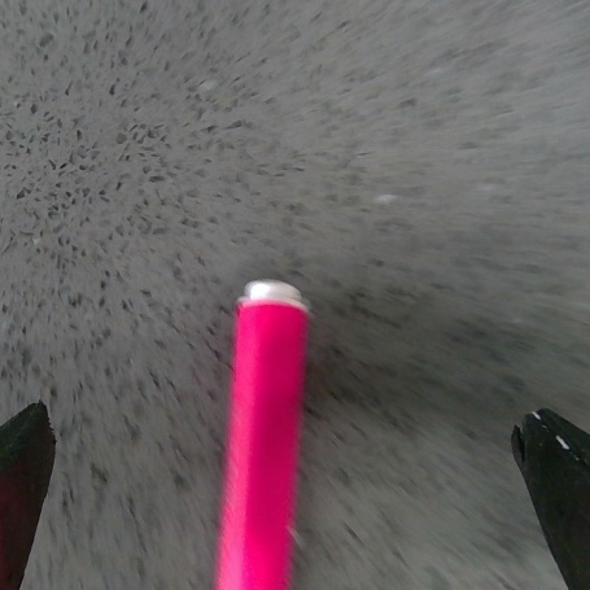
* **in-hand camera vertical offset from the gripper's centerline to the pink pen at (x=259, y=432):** down: 2.2 cm
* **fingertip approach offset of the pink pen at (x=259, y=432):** 1.9 cm
